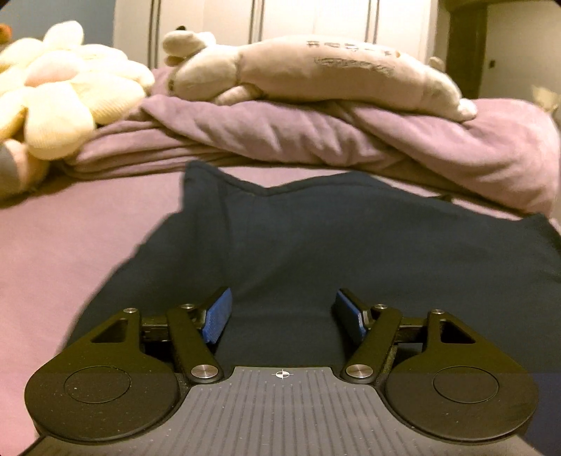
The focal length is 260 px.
The depth at the navy garment at [350, 245] is 196 millimeters.
The depth at the bed at [70, 239] is 250 millimeters.
The depth at the spot at [364, 91] is 409 millimeters.
The depth at the spot at [452, 88] is 402 millimeters.
The depth at the spot at [463, 119] is 429 millimeters.
The depth at the spot at [380, 364] is 64 millimeters.
The distance from the bed at [70, 239] to the navy garment at [350, 245] is 321 millimeters.
